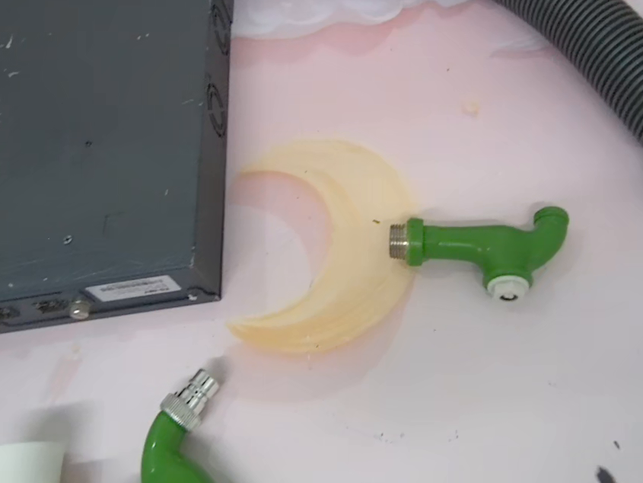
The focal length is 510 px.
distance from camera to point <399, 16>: 17 inches
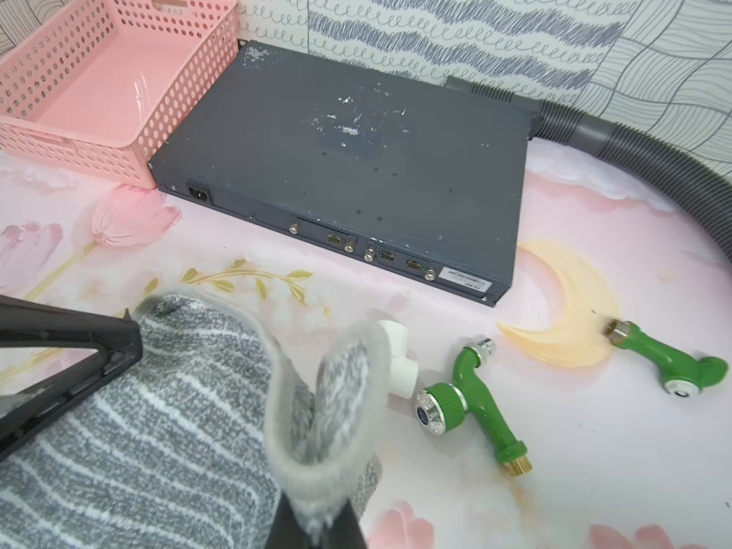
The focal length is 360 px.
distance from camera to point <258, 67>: 21 inches
